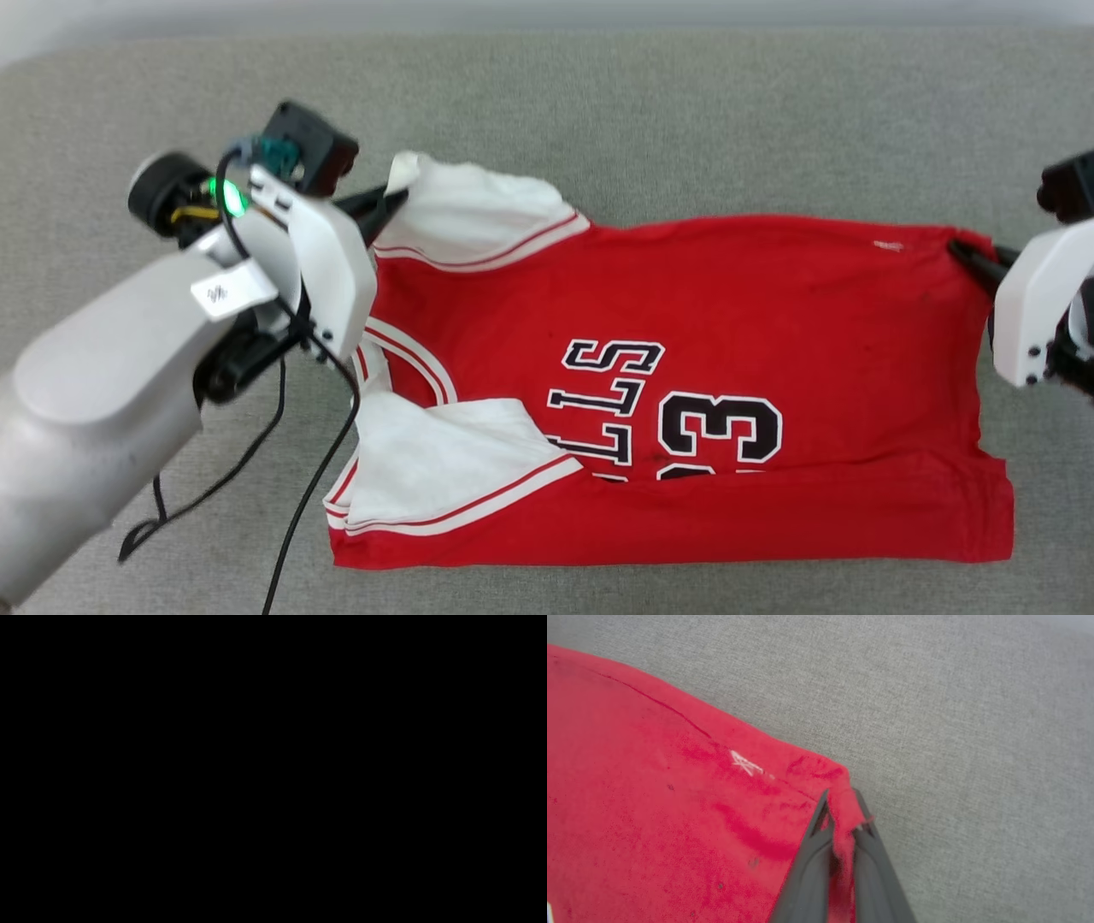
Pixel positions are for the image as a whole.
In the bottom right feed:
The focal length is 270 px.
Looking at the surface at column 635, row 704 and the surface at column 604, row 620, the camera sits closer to the surface at column 635, row 704.
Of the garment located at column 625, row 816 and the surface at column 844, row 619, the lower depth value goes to the garment located at column 625, row 816.
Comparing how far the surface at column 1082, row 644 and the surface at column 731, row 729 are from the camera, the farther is the surface at column 1082, row 644.
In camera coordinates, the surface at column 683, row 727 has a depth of 17.2 cm.
